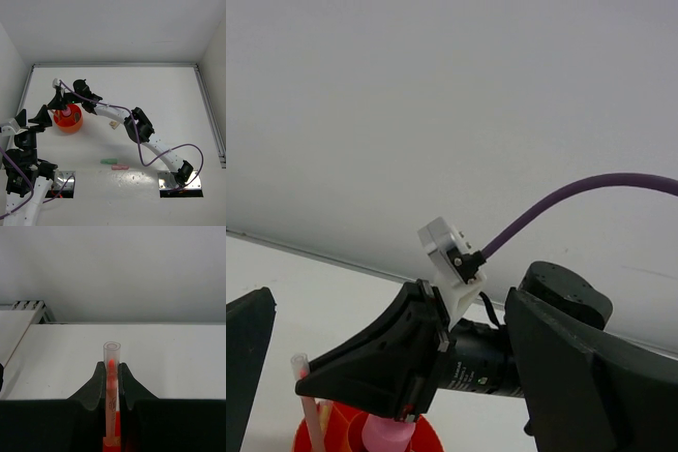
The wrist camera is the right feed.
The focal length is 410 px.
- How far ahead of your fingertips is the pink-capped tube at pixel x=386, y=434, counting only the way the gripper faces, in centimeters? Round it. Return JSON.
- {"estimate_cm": 2}
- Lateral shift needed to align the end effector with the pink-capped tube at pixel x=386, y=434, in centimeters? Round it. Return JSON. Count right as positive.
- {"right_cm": -1}
